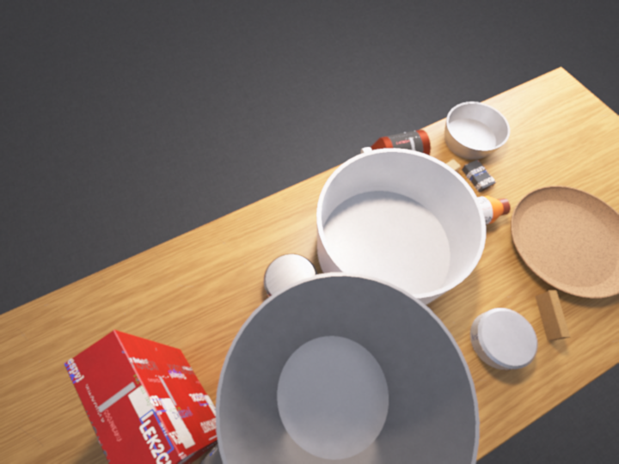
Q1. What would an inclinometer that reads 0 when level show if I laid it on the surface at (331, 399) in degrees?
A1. 0

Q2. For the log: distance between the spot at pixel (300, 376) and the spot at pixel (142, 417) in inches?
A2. 9.4

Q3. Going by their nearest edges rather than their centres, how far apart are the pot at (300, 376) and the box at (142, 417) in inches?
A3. 1.4

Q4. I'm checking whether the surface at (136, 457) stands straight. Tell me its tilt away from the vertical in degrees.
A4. 90

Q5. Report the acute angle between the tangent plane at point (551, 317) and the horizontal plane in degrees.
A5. 89

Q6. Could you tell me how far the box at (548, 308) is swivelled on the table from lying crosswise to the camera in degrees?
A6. 90

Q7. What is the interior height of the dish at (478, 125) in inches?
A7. 1.4

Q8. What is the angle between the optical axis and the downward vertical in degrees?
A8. 25

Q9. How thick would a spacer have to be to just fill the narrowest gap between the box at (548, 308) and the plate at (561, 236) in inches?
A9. 0.5

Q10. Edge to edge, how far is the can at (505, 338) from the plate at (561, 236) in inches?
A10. 3.2

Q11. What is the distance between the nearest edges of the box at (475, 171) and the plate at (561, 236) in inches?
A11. 1.9

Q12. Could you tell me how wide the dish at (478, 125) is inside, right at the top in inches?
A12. 4.4

